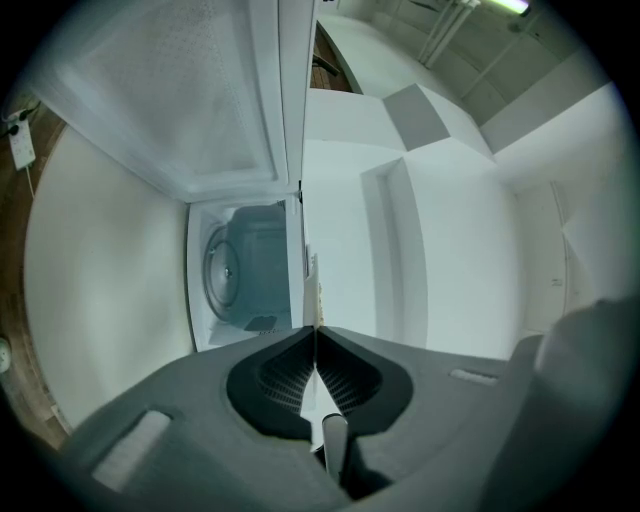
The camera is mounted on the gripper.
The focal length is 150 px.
Prompt: Work out how far the point at (258, 172) is from the camera's viewpoint.
1. 12 centimetres
2. 36 centimetres
3. 64 centimetres
4. 21 centimetres
Response: 4.

Prompt: Which is the closer of the two, the point at (382, 177) or the point at (195, 170)?
1. the point at (382, 177)
2. the point at (195, 170)
Response: 2.

Prompt: how far away is the point at (321, 146) from the point at (293, 248)
1. 47 centimetres
2. 218 centimetres
3. 102 centimetres
Response: 1.

